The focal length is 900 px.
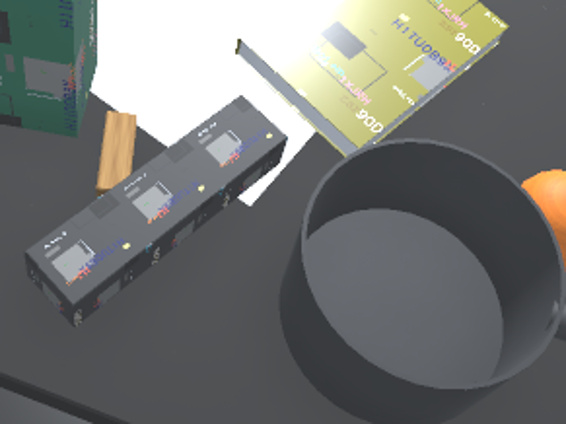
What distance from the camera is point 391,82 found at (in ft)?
2.346

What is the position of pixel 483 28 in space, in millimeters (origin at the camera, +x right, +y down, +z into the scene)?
(170, -156, 760)

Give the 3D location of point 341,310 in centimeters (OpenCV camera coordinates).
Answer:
(4.1, 6.8, 63.7)

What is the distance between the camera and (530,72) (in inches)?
30.56

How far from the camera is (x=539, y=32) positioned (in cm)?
80.1

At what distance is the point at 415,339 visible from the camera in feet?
2.090

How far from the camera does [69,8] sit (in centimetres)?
54.0

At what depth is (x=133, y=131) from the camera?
66.3 cm

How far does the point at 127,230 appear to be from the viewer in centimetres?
59.8

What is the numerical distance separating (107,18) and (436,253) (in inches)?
12.70

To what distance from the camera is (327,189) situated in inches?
23.64

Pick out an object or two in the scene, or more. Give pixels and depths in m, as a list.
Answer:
- block (115, 150): 0.653 m
- book (370, 45): 0.729 m
